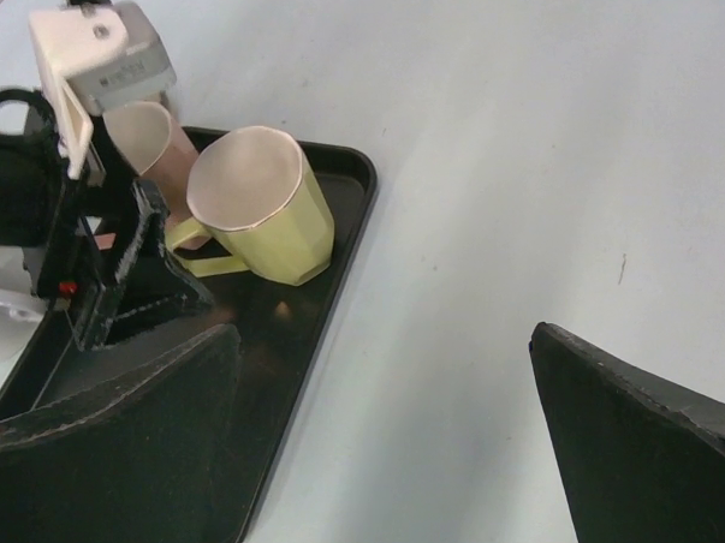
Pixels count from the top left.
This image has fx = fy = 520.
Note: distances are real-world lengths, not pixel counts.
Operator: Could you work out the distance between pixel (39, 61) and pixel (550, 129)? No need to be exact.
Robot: 37 cm or so.
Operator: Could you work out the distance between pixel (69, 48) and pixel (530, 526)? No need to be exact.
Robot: 35 cm or so.
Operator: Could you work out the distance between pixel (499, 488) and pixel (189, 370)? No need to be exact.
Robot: 27 cm or so.
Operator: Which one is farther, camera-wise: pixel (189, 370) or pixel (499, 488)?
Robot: Pixel (499, 488) is the more distant one.
